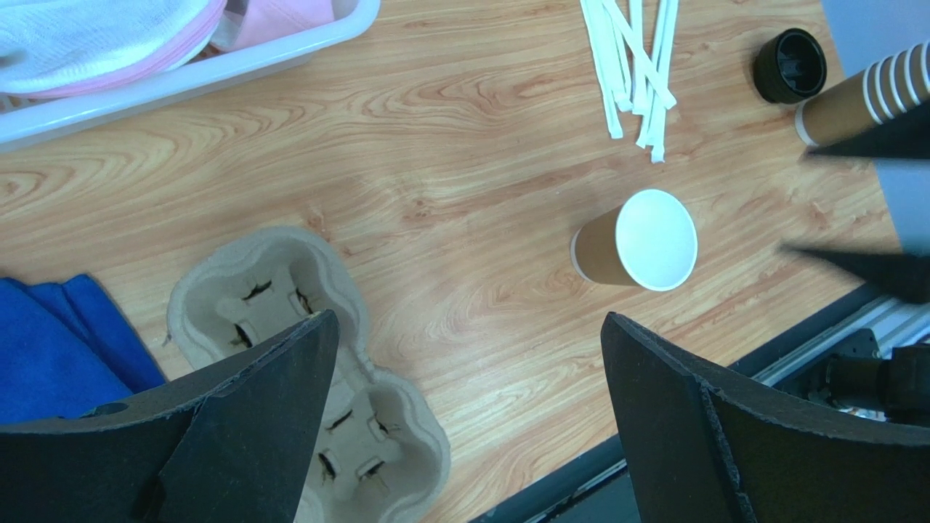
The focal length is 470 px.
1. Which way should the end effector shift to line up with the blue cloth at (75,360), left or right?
Left.
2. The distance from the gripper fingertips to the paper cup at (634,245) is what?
293 mm.
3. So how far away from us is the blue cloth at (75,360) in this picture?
298 mm.
